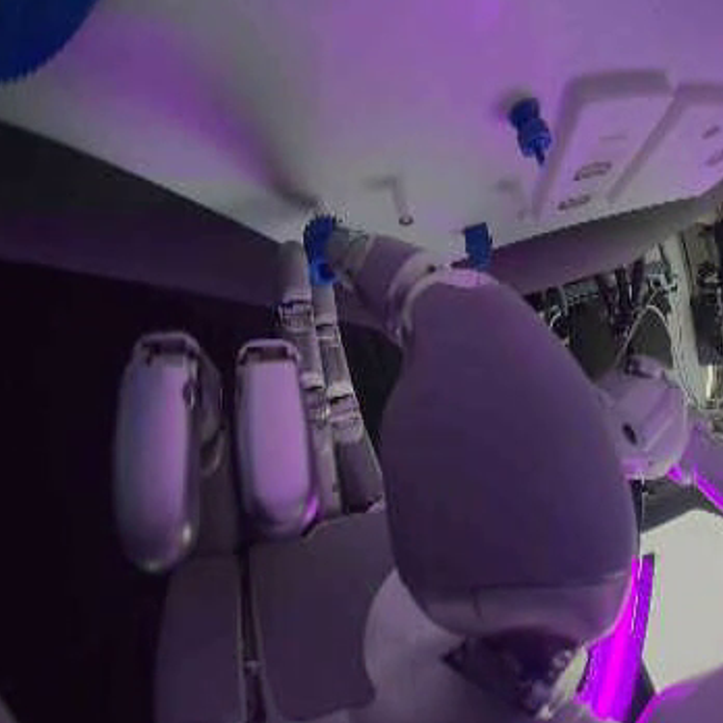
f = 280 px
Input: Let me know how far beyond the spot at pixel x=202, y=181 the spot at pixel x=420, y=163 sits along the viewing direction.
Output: 2 cm
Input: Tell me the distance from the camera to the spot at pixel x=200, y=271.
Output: 18 cm
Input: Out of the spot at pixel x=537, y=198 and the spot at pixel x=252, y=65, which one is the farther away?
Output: the spot at pixel x=537, y=198
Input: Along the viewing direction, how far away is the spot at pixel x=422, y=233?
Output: 19 cm
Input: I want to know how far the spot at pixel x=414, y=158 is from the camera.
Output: 11 cm
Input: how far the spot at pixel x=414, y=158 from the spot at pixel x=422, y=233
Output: 8 cm
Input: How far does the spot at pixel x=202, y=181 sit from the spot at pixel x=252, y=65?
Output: 5 cm
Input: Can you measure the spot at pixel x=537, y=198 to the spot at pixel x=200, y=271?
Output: 24 cm
